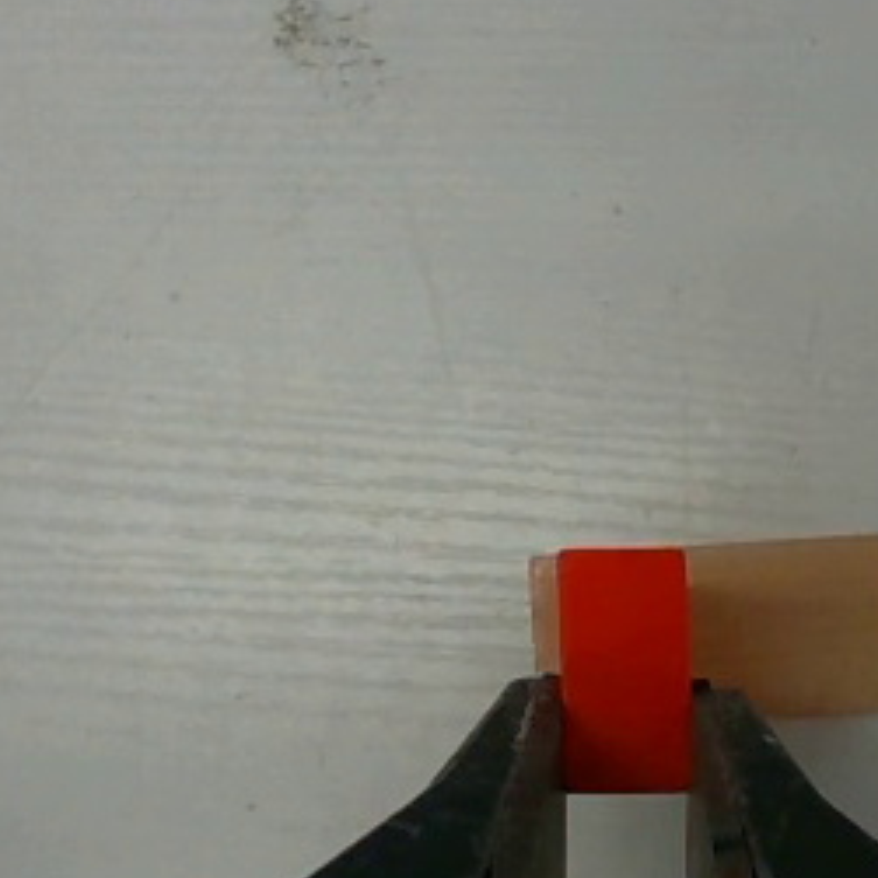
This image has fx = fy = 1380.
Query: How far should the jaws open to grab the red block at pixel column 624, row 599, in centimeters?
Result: 1.3
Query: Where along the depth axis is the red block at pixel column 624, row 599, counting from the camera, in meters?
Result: 0.139
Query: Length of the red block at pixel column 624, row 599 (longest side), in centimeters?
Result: 2.4
